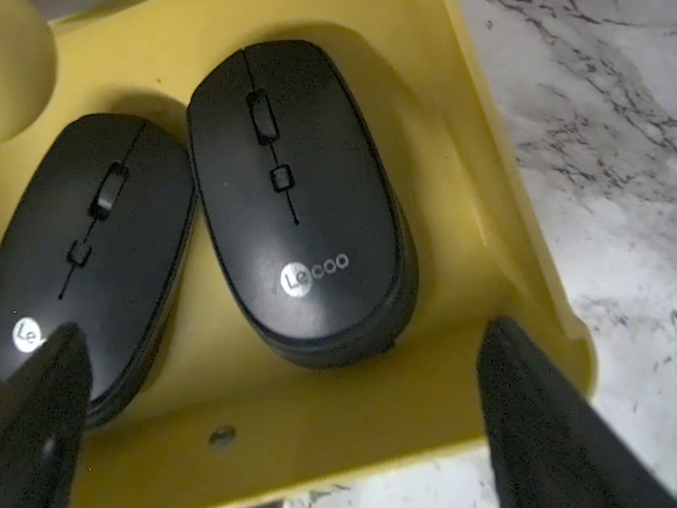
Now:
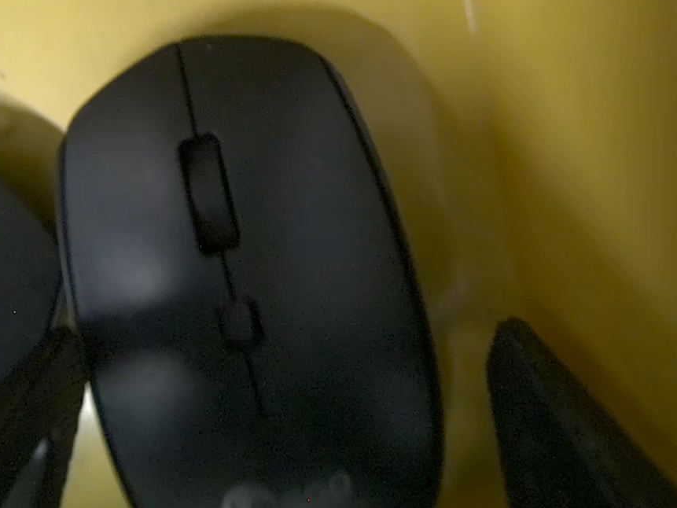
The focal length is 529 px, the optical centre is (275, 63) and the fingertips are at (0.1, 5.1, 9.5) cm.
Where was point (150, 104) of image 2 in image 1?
[230, 78]
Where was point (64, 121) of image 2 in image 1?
[188, 99]
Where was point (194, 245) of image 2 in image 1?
[256, 142]
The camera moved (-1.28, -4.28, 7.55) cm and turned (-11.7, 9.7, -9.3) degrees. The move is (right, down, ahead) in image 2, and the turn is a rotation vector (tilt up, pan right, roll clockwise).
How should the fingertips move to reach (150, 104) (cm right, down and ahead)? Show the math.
In image 1: (230, 78)
Lens distortion: small
Corrected for the turn = (230, 78) rotated by (11.7, -9.7, 9.3) degrees = (143, -47)
Shift in y = -47 - 104 = -151 px
Pixels from centre = -47 - 63 = -110 px
Depth = (focal length * move down - pixels from centre * move ahead) / shift = (529 * (-4.28) - (-110) * 7.55) / (-151) = (-2264.12 - (-830.5)) / (-151) = -1433.62 / (-151) = 9.5 cm
Right of the camera = (x - centre x) * depth / focal length = (150 - 275) * 9.5 / 529 = -2.2 cm
Down from the camera = (y - centre y) * depth / focal length = (104 - 63) * 9.5 / 529 = 0.7 cm
Offset = (right, down, depth) - fingertips = (-2.2, 0.7, 9.5) - (0.1, 5.1, 9.5) = (-2.3, -4.4, 0.0) cm
Between the fingers? no
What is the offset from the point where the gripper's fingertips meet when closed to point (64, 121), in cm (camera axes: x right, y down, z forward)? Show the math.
In image 1: (188, 99)
Lens distortion: small
Corrected for the turn = (188, 99) rotated by (11.7, -9.7, 9.3) degrees = (95, -33)
Shift in y = -33 - 121 = -154 px
Pixels from centre = -33 - 63 = -96 px
Depth = (focal length * move down - pixels from centre * move ahead) / shift = (529 * (-4.28) - (-96) * 7.55) / (-154) = (-2264.12 - (-724.8)) / (-154) = -1539.32 / (-154) = 10.0 cm
Right of the camera = (x - centre x) * depth / focal length = (64 - 275) * 10.0 / 529 = -4.0 cm
Down from the camera = (y - centre y) * depth / focal length = (121 - 63) * 10.0 / 529 = 1.1 cm
Offset = (right, down, depth) - fingertips = (-4.0, 1.1, 10.0) - (0.1, 5.1, 9.5) = (-4.1, -4.0, 0.5) cm
Between the fingers? no
